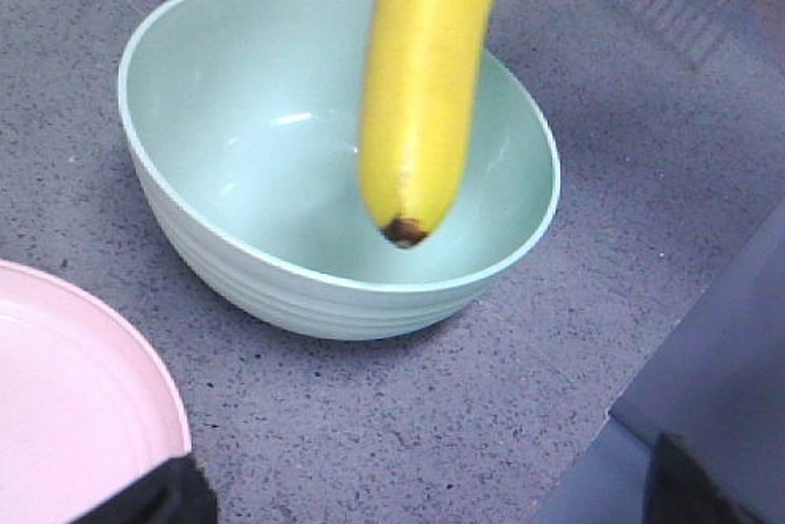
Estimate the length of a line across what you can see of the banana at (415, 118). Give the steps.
True size ≈ 4.8 cm
Edge pixels: (361, 109), (470, 127)
Apparent size = √((470 - 361)² + (127 - 109)²) = 110 px
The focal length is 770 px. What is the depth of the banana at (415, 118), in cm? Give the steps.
Distance = focal length × true size / apparent size = 770 × 4.8 / 110 = 33.6 cm
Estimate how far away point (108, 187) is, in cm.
39.9
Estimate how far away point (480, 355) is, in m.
0.412
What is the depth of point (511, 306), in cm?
43.9
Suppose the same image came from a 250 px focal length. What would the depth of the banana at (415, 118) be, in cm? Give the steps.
Distance = focal length × true size / apparent size = 250 × 4.8 / 110 = 10.9 cm
